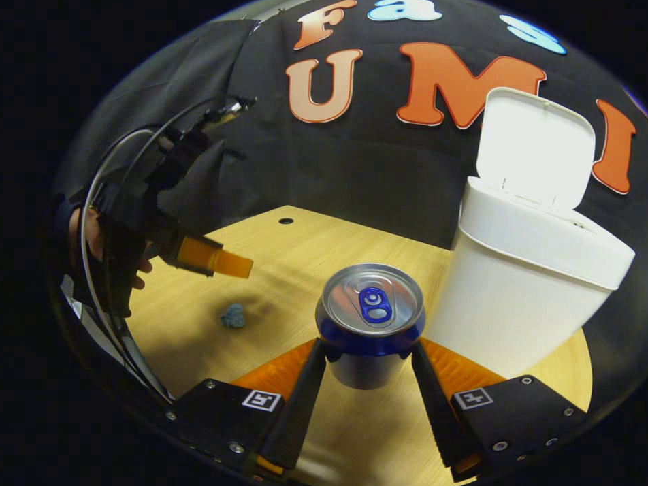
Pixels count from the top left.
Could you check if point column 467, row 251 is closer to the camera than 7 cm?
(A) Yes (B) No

(B)

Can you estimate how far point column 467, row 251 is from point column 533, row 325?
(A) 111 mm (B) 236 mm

(A)

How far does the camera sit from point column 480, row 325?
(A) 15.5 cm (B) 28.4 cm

(A)

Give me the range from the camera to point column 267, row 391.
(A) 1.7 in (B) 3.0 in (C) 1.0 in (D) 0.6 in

(B)

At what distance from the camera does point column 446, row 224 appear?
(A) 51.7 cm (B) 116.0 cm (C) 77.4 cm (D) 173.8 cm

(A)

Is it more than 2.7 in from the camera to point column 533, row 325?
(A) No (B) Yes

(B)

